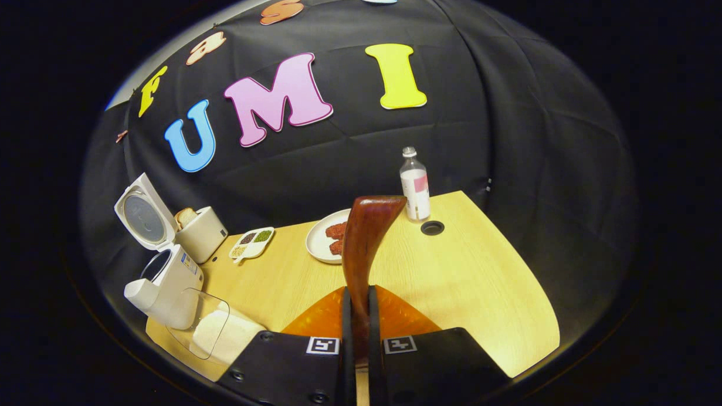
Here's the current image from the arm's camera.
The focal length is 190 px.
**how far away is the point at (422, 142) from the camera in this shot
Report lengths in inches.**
Approximately 23.6 in.

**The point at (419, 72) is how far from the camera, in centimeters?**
Approximately 47.0 cm.

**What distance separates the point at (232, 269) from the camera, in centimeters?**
Approximately 45.1 cm.

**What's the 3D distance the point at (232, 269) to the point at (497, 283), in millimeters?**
Approximately 676 mm.

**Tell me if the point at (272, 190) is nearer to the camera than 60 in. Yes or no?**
Yes.

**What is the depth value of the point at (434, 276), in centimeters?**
Approximately 29.4 cm.

